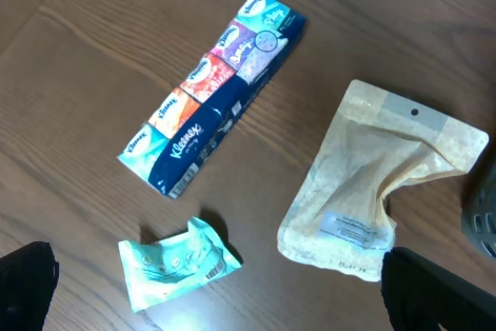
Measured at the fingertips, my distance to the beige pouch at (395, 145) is 13.4 in.
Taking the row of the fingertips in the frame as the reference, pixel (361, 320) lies below it.
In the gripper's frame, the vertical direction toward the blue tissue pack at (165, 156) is down.
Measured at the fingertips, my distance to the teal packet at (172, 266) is 12.0 in.
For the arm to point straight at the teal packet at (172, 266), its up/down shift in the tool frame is 8.5 in down.
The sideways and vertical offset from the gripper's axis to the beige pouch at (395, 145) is 7.7 in right and 3.8 in down.
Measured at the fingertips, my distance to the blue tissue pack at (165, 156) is 11.2 in.
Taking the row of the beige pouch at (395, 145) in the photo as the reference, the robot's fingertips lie below it.
